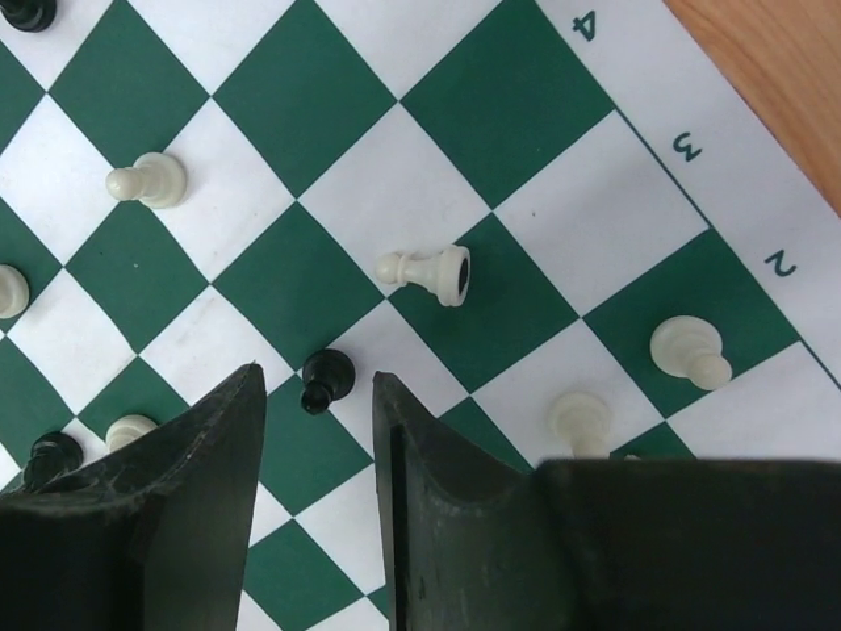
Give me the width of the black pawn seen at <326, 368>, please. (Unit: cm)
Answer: 1.5 cm
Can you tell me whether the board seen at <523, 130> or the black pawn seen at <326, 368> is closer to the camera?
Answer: the board
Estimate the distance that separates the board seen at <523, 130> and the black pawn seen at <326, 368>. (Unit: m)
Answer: 0.082 m
